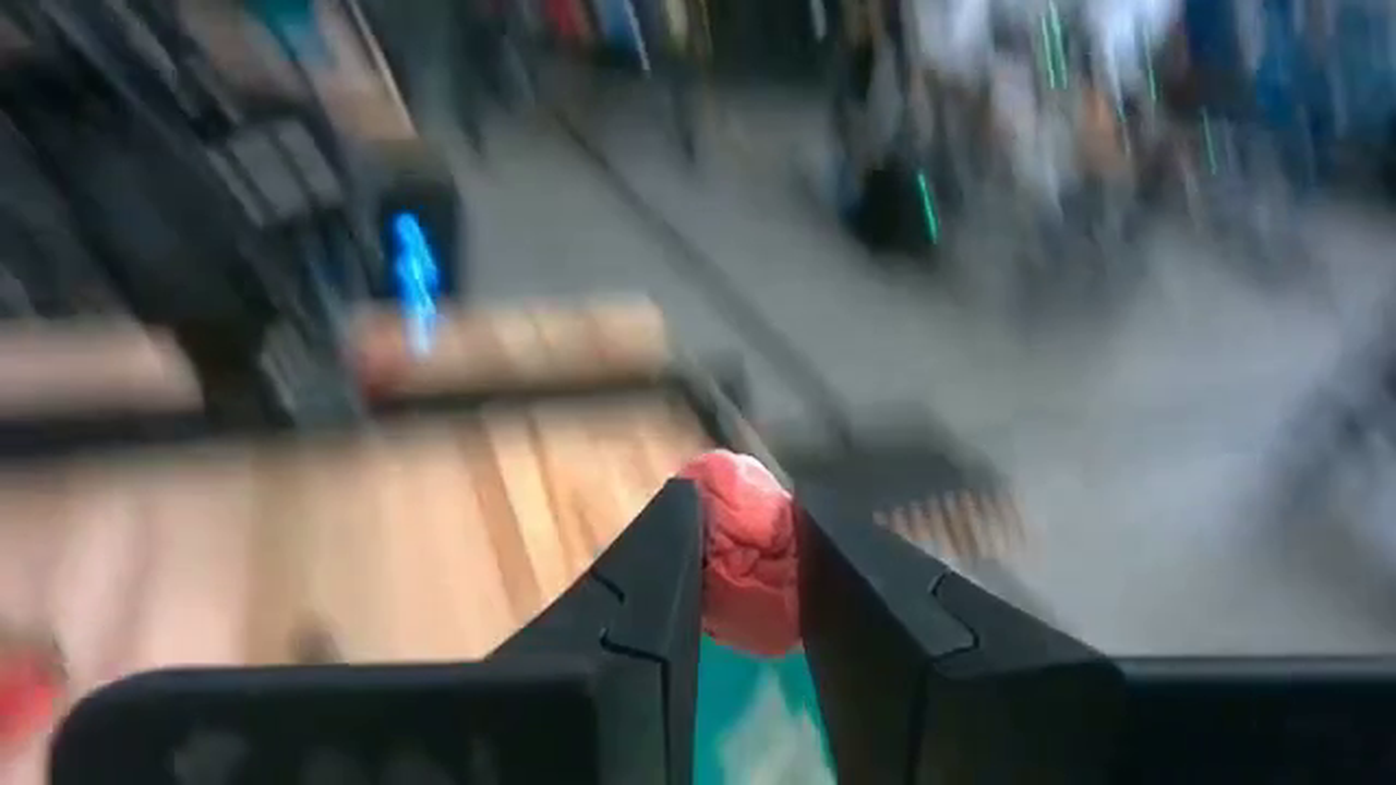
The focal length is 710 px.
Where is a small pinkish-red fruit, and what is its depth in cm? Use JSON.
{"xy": [747, 578], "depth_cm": 9.8}
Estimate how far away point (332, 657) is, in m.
0.408
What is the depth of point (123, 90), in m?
0.299
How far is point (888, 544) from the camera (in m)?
0.084
